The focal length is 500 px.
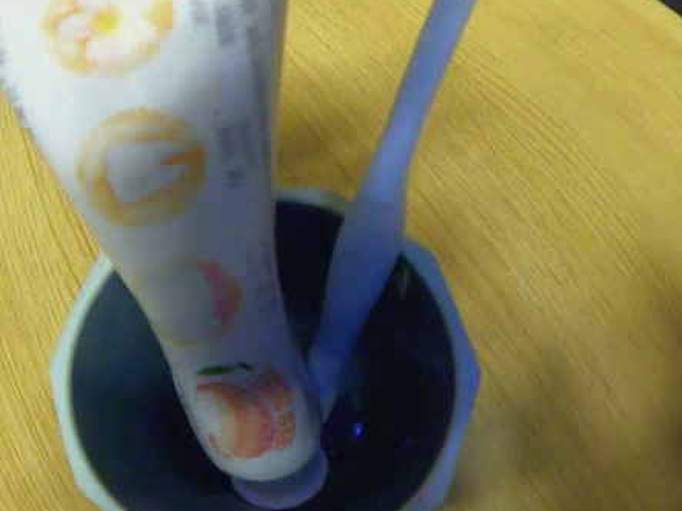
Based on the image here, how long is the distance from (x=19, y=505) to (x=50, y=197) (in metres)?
0.19

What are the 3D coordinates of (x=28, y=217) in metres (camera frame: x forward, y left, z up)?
(0.229, 0.169, 0.030)

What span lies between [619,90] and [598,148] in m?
0.07

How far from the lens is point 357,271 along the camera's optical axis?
86 millimetres

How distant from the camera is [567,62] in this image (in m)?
0.28

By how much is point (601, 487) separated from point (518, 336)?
0.318ft

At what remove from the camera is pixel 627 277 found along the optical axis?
22.5 centimetres

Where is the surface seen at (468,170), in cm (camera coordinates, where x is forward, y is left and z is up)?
(24.5, -6.5, 5.1)

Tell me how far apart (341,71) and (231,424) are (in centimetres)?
23.5

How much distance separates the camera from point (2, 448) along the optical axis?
194mm

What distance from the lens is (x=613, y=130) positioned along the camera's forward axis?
25.7 cm

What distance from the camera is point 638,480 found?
18.9 centimetres

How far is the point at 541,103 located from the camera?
0.860 ft

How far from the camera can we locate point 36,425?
0.20 m

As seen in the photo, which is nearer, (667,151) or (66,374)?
(66,374)

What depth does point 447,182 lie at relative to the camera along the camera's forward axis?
24.2cm

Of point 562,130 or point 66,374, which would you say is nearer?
point 66,374

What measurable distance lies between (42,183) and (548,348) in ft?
0.92

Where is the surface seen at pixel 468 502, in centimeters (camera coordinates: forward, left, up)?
(18.8, -5.7, -12.4)

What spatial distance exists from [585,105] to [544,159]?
0.06 m
